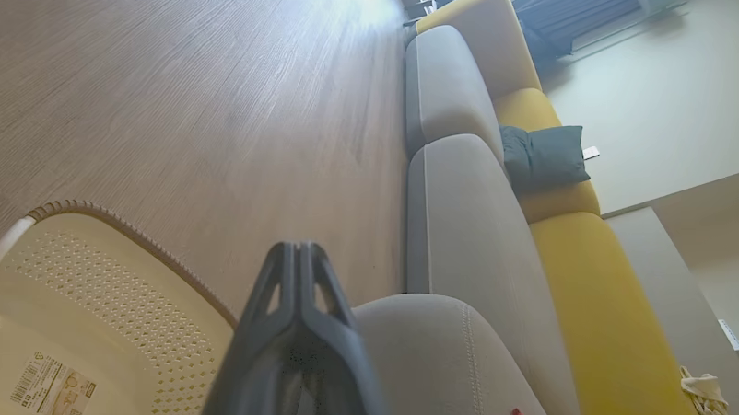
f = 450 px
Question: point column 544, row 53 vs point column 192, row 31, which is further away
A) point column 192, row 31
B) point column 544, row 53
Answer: B)

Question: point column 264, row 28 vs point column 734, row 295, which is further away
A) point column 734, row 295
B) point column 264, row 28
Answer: A)

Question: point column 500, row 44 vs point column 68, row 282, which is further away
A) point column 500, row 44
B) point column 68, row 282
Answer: A)

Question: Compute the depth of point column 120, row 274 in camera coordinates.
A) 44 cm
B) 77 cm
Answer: A)

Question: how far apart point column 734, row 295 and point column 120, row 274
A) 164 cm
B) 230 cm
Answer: B)

